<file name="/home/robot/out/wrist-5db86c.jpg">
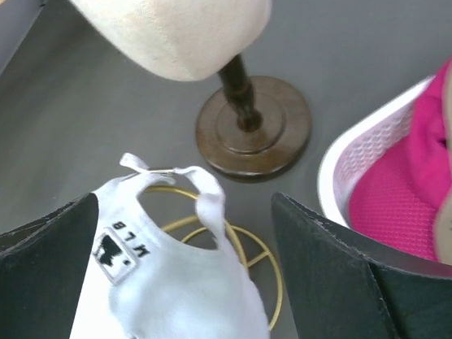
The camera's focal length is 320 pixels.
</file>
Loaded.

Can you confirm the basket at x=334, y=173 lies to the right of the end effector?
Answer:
Yes
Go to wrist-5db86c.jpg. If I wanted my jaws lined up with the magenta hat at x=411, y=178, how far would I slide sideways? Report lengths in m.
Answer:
Right by 0.199 m
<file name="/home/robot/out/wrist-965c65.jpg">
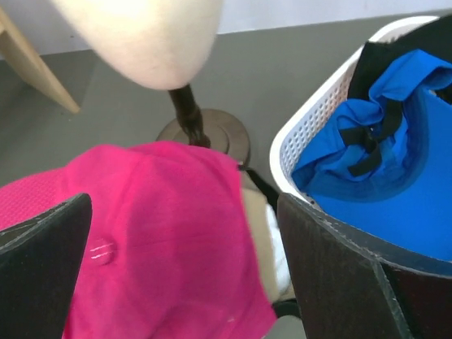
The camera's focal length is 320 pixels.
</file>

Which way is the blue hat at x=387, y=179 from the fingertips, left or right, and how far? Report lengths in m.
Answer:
Right by 0.237 m
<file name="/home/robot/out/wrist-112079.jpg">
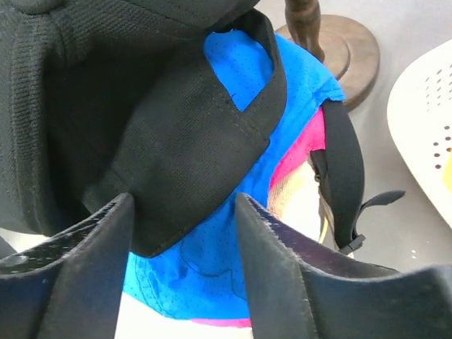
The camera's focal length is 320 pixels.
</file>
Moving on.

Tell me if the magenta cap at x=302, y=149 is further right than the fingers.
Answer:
Yes
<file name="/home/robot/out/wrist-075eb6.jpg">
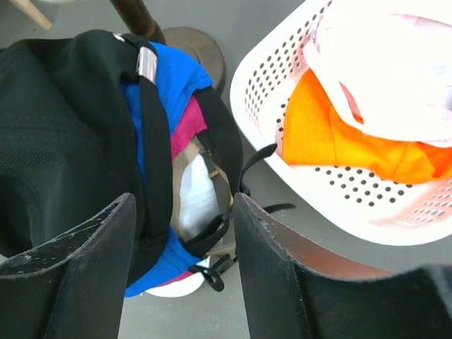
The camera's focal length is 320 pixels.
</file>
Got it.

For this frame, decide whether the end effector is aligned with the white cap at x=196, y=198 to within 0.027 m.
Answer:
No
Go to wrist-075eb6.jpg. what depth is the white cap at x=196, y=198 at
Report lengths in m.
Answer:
0.206 m
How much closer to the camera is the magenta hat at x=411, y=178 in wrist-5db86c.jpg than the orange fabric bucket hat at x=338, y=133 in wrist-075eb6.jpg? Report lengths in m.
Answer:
0.046 m
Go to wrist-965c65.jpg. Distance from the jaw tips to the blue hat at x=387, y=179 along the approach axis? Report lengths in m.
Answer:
0.139 m
